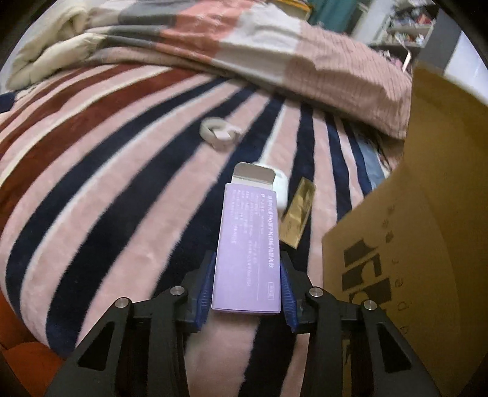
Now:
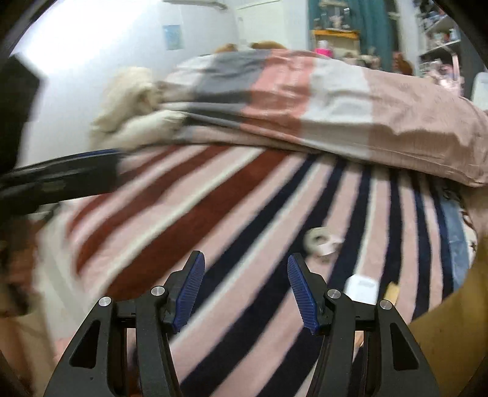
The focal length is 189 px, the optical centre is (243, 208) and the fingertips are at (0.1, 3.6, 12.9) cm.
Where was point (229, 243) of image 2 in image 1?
[112, 132]
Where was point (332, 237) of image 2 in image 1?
[231, 127]
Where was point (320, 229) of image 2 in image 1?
[219, 120]
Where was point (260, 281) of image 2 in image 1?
[141, 164]
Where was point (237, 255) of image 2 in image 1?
[118, 142]
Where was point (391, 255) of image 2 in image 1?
[301, 160]
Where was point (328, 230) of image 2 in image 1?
[227, 121]
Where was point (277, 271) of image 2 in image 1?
[163, 153]
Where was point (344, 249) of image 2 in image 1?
[245, 143]
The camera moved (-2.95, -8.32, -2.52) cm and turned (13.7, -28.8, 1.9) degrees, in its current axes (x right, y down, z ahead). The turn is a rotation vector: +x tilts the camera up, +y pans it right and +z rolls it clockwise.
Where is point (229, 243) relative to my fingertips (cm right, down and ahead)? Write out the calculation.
Match in image 1: (112, 132)
Lens distortion: too large to triangulate
Depth ≈ 25.4 cm
Right of the camera = (x - centre x) · depth / focal length = (229 - 243) · 25.4 / 189 = -1.9 cm
Down from the camera = (y - centre y) · depth / focal length = (243 - 208) · 25.4 / 189 = 4.7 cm
Offset = (right, down, depth) - fingertips = (-1.9, 4.7, 25.4) - (0.1, 3.6, 12.9) = (-2.0, 1.1, 12.5) cm
If I closed now, would that point be between the fingertips? no
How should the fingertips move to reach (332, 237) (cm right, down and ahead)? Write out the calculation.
Match in image 1: (231, 127)
Lens distortion: too large to triangulate
Depth ≈ 22.3 cm
Right of the camera ≈ 11.7 cm
Down from the camera ≈ 3.8 cm
Offset = (right, down, depth) - fingertips = (11.7, 3.8, 22.3) - (0.1, 3.6, 12.9) = (11.6, 0.2, 9.4) cm
If I closed now, would that point be between the fingertips? no
